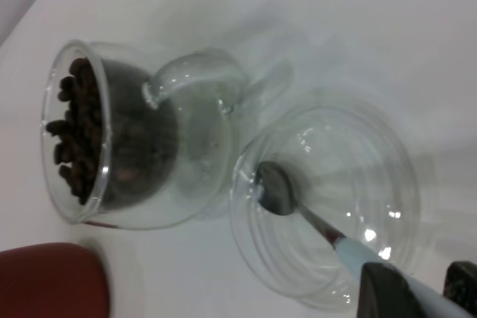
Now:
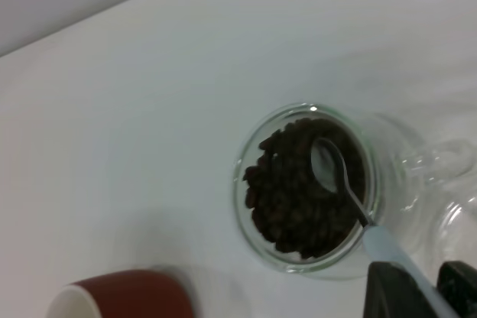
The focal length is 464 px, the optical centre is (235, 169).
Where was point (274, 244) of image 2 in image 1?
[78, 198]
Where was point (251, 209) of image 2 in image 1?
[59, 166]
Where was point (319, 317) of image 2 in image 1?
[184, 274]
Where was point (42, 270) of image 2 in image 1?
hidden
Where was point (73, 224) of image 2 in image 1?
[33, 209]
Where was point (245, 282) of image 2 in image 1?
[135, 246]
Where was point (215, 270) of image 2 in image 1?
[116, 237]
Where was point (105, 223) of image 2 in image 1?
[50, 205]
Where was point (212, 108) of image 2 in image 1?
hidden
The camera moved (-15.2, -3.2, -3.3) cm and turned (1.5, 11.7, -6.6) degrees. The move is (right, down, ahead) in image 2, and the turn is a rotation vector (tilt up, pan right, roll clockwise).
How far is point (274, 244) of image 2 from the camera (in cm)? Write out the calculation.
In image 1: (78, 198)
Lens distortion: small
Corrected for the turn = (78, 198) rotated by (-1.5, -11.7, 6.6) degrees = (-41, 188)
Shift in x = -41 − 274 = -315 px
Pixels from centre = -41 − 235 = -276 px
Depth = (focal length × move right − pixels from centre × move ahead) ÷ shift = (464 × (-15.2) − (-276) × (-3.3)) ÷ (-315) = (-7052.8 − 910.8) ÷ (-315) = -7963.6 ÷ (-315) = 25.3 cm
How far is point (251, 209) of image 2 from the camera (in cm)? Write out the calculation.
In image 1: (59, 166)
Lens distortion: small
Corrected for the turn = (59, 166) rotated by (-1.5, -11.7, 6.6) degrees = (-59, 150)
Shift in x = -59 − 251 = -310 px
Pixels from centre = -59 − 235 = -294 px
Depth = (focal length × move right − pixels from centre × move ahead) ÷ shift = (464 × (-15.2) − (-294) × (-3.3)) ÷ (-310) = (-7052.8 − 970.2) ÷ (-310) = -8023 ÷ (-310) = 25.9 cm
